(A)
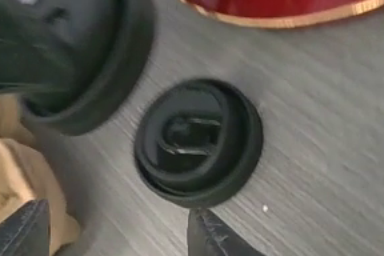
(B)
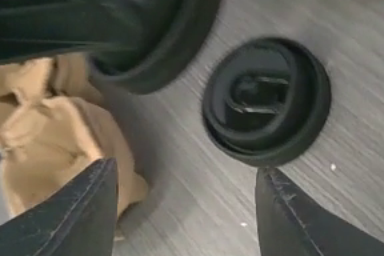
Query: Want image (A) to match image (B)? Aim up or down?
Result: down
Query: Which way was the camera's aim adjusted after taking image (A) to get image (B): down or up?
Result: down
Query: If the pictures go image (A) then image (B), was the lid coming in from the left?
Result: yes
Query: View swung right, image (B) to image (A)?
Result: yes
